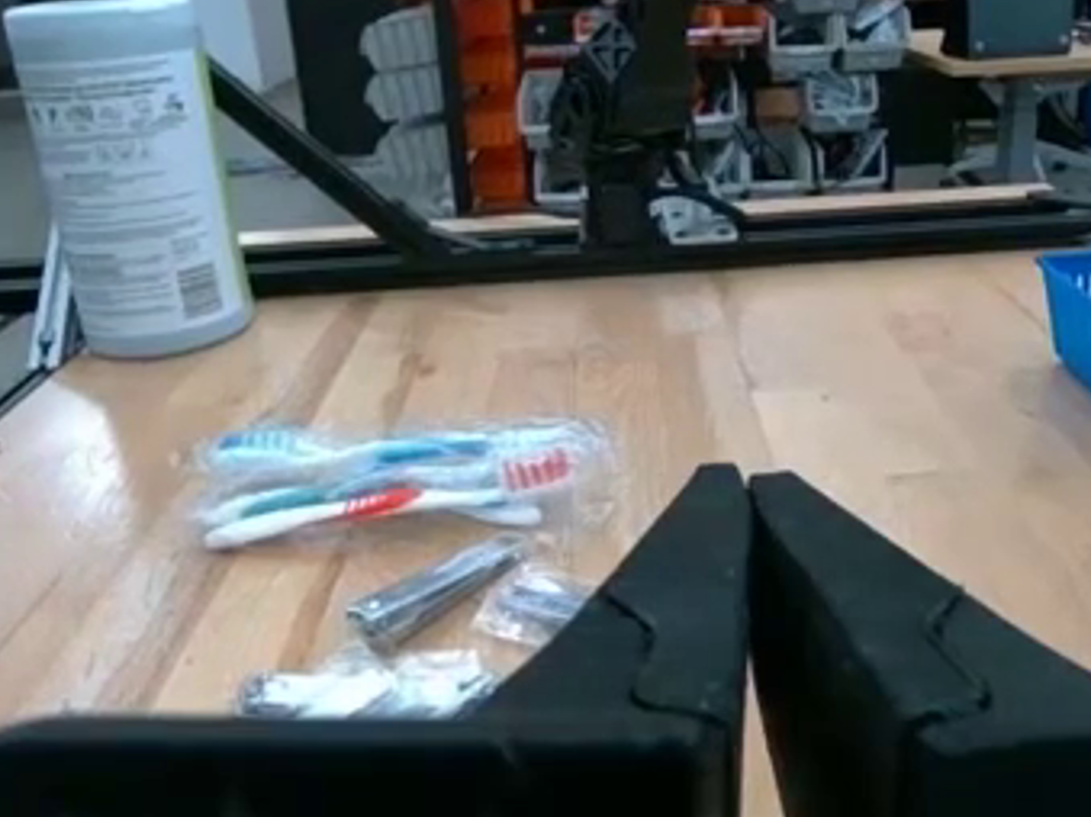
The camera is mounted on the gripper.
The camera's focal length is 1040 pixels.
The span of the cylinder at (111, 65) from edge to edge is 10.1 cm.
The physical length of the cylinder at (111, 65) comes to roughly 20.9 cm.
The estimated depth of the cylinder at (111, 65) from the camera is 58.3 cm.
